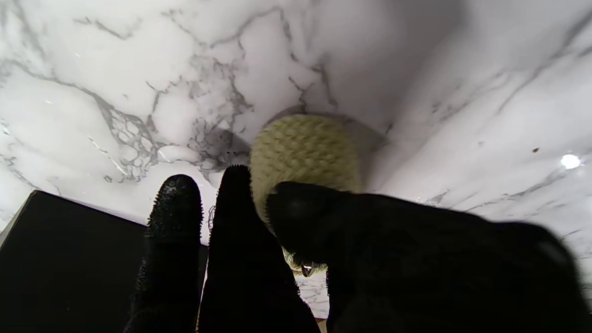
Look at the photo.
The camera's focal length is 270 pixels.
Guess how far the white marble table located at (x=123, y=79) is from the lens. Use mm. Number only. 105
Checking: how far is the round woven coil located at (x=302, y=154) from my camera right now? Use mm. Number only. 100
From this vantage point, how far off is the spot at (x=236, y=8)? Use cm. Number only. 8.5
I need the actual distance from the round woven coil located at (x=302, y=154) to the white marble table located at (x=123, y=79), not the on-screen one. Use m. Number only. 0.077
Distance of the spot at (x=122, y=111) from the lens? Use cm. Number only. 11.9
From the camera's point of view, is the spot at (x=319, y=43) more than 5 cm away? Yes
